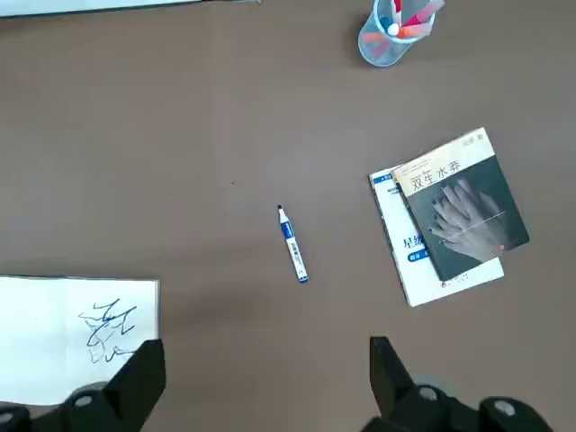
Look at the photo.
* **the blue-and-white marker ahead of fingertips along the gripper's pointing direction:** 0.430 meters
